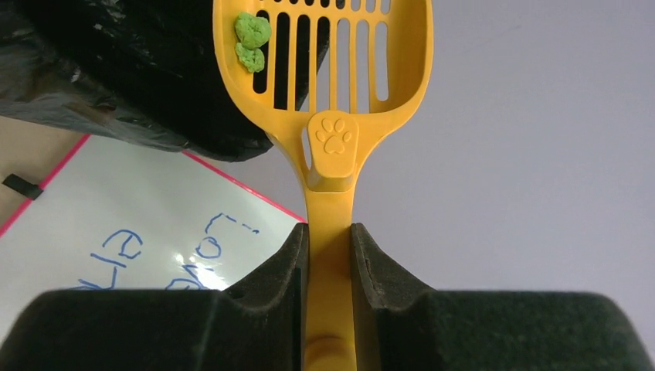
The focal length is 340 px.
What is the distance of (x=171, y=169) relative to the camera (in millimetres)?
413

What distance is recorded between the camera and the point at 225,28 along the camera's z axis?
151mm

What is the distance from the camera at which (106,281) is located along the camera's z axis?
14.03 inches

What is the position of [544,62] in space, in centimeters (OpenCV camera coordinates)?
(27.4, -16.6, 43.0)

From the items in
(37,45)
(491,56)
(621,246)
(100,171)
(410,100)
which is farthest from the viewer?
(621,246)

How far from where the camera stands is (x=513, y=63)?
1.421 ft

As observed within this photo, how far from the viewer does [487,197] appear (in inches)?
19.16

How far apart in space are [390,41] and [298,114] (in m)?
0.08

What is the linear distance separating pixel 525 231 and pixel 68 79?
542 millimetres

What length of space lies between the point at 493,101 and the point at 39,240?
1.807 ft

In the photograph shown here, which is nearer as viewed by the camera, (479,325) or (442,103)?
(479,325)

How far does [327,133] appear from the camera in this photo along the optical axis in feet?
0.43

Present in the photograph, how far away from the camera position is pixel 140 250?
37.8 centimetres

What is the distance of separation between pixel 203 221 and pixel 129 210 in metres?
0.08

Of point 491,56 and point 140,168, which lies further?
point 491,56

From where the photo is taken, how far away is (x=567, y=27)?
1.385 ft

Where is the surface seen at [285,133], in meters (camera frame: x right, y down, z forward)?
(-0.021, -0.025, 0.144)

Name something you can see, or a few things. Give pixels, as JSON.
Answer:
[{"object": "yellow slotted scoop", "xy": [328, 69]}]
